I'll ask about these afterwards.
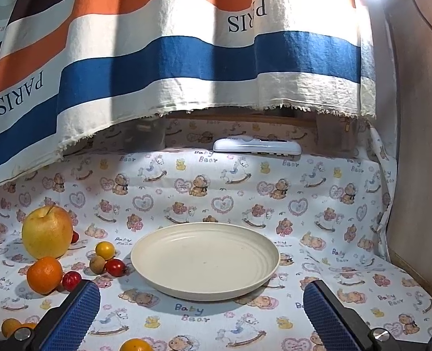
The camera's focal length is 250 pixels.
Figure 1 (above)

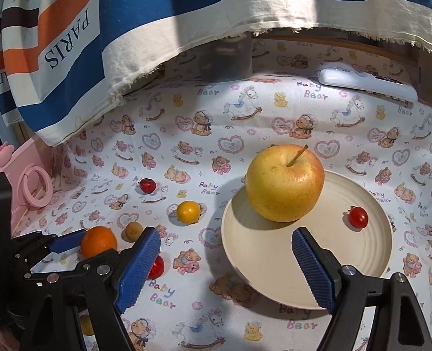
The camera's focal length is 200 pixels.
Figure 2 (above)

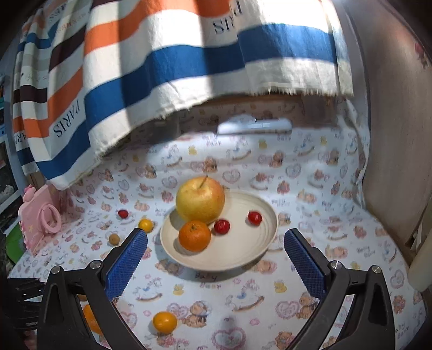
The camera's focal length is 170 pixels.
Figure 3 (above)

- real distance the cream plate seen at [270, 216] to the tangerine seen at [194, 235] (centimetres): 13.3
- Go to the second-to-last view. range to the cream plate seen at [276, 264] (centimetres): 17.6
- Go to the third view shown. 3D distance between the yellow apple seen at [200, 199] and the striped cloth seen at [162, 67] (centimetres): 21.6
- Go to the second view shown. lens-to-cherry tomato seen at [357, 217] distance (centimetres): 18.1
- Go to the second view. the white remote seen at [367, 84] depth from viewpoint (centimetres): 16.1
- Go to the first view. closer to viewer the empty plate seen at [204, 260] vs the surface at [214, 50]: empty plate seen at [204, 260]
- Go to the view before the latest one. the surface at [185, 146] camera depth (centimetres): 29.1
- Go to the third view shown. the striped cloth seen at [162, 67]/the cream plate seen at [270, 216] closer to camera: striped cloth
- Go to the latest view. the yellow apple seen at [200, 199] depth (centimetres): 25.7
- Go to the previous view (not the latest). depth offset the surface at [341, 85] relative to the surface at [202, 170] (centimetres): -13.7
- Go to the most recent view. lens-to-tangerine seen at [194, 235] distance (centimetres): 22.6
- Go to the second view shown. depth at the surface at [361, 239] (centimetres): 17.3
